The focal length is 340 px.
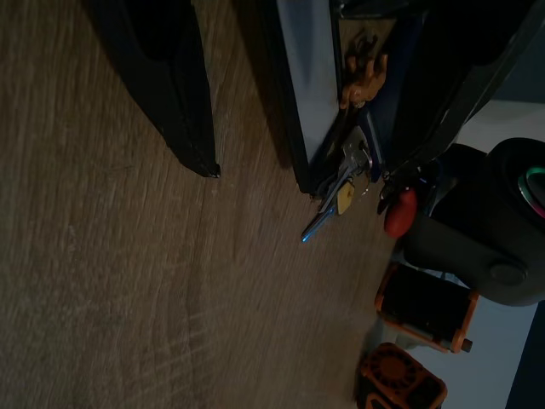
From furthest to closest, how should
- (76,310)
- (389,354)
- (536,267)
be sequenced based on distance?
1. (389,354)
2. (536,267)
3. (76,310)

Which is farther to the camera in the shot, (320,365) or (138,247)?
(320,365)

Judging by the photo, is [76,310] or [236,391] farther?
[236,391]

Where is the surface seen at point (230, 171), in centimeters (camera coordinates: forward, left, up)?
(12.9, 1.5, 1.5)

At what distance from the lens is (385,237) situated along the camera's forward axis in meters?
0.33

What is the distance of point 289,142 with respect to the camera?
142 millimetres

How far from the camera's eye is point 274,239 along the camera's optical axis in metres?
0.17

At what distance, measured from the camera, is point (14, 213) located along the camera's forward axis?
77 mm

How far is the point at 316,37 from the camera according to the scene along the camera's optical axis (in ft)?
0.40

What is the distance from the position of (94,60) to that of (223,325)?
11.8cm

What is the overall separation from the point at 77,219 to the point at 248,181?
6.7 centimetres

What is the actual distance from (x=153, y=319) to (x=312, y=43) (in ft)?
0.37

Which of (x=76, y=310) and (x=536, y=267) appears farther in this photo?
(x=536, y=267)

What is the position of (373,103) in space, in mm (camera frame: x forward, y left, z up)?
(189, -59, 61)

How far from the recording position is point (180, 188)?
0.11 m

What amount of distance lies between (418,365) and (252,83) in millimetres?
392

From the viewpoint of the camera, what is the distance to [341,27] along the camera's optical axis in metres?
0.16

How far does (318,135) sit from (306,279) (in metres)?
0.10

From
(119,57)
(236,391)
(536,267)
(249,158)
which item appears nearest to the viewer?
(119,57)

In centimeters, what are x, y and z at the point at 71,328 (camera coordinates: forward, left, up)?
(9.6, 5.6, -3.4)

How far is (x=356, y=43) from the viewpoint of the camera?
0.17 meters

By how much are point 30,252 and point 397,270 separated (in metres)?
0.36

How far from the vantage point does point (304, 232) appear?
190 mm
